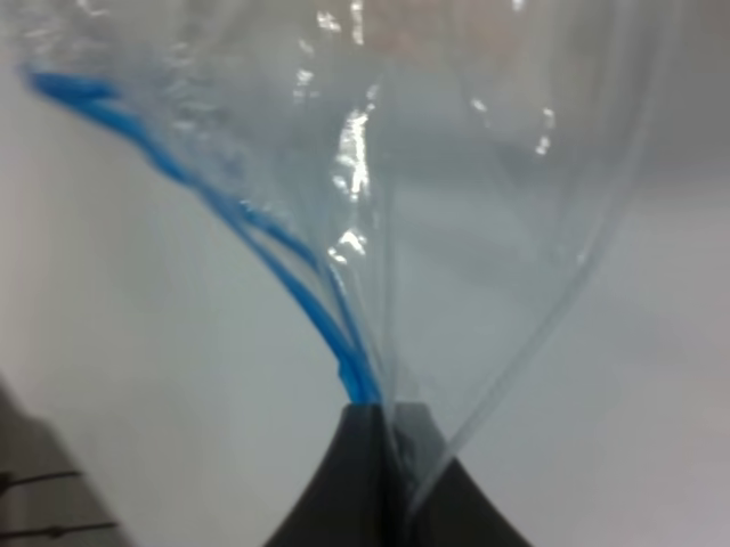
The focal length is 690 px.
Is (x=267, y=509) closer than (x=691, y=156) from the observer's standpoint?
No

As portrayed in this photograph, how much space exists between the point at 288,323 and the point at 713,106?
0.155 m

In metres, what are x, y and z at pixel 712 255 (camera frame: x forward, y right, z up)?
(0.137, 0.067, 0.004)

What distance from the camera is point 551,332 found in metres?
0.169

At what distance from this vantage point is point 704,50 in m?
0.129

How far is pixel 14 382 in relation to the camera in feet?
1.393

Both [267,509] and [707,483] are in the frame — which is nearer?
[707,483]

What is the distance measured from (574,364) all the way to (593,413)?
0.012 meters

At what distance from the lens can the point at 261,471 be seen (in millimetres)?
277

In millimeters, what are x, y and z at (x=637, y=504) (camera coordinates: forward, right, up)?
(160, 61, -52)

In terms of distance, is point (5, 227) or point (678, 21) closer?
point (678, 21)

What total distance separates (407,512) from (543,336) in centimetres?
9.1

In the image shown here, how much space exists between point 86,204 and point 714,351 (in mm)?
285

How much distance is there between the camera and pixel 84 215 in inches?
13.27

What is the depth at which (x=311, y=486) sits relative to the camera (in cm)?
9.0

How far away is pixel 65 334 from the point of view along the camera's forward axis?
0.375m

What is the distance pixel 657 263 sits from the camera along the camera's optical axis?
0.476 ft
